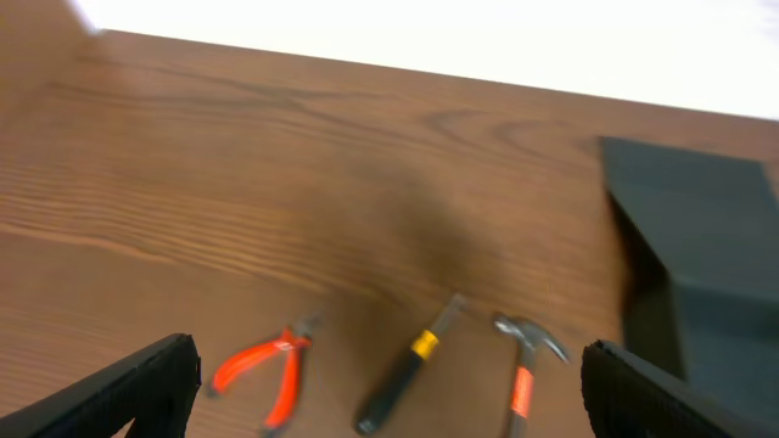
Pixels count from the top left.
- Would shifting the gripper to the left, as the camera sees it, shrink its sideways misalignment with the pliers seen at column 293, row 340?
- yes
- In a top-to-bottom list of what's in the photo, would the screwdriver seen at column 377, row 408 be placed after the pliers seen at column 293, row 340?
- yes
- Which way should the gripper move sideways to back away from the pliers seen at column 293, row 340, left or right, from the camera's view?
- right
